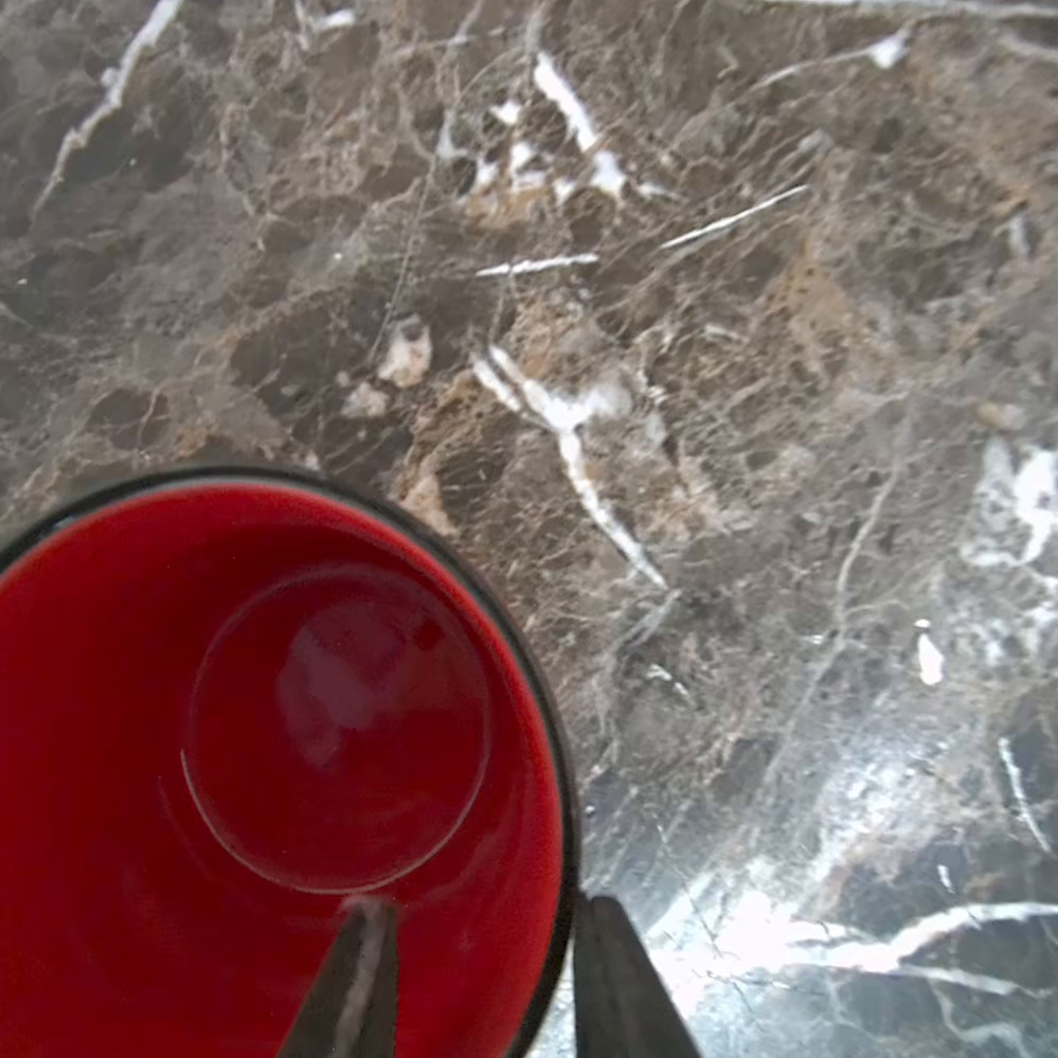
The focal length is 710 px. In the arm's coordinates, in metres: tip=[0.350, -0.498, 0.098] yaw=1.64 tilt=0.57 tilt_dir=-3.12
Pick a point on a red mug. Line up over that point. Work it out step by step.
Red mug: at (225, 814)
Going straight down, the gripper lands at: (476, 812)
Offset right in the picture ~ -0.054 m
Offset up in the picture ~ 0.001 m
Picture right, in the arm's axes = (cos(yaw), sin(yaw)) = (cos(1.64), sin(1.64)) = (-0.069, 0.998)
Picture up, in the arm's axes = (-sin(yaw), cos(yaw)) = (-0.998, -0.069)
Move = offset right * picture right + offset up * picture up = -0.054 * (-0.069, 0.998) + 0.001 * (-0.998, -0.069) = (0.003, -0.054) m
Target = tip + move = (0.350, -0.498) + (0.003, -0.054) = (0.353, -0.552) m
Distance to move = sqrt(0.003**2 + (-0.054)**2) = 0.054 m
Lined up before moving (within 0.02 m)? 0.054 >= 0.02, so no
